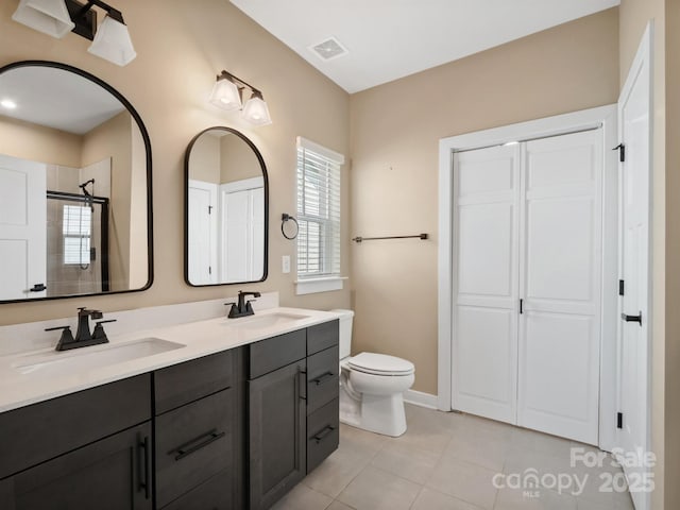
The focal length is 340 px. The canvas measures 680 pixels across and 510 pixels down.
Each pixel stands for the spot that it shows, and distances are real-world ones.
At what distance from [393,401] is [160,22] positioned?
255 centimetres

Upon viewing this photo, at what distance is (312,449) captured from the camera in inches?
70.3

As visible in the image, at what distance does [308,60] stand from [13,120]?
194 cm

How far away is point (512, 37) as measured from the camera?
234 cm

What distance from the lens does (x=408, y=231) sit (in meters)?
2.79

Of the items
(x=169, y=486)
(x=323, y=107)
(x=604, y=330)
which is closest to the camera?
(x=169, y=486)

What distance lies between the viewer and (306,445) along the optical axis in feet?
5.72

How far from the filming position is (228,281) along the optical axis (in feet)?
6.51

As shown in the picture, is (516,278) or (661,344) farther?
(516,278)

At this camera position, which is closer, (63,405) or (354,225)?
(63,405)

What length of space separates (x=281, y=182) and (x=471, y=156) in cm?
145

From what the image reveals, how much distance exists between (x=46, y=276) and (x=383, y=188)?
2.31 m

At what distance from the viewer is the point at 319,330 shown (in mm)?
1842

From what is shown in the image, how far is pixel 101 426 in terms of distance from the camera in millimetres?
969

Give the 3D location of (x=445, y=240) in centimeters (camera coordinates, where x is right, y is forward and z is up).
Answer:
(81, 260, 11)

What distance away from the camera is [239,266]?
6.73 ft

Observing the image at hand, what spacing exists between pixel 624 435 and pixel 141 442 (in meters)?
2.40

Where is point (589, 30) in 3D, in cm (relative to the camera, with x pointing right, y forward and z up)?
(156, 212, 141)

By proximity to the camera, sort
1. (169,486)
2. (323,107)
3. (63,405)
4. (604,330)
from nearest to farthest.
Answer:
(63,405), (169,486), (604,330), (323,107)

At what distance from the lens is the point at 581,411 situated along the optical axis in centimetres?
219

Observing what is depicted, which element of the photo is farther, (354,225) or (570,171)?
(354,225)

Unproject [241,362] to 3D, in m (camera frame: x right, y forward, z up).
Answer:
(-0.41, 1.41, -0.45)

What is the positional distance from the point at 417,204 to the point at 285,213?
1083 mm
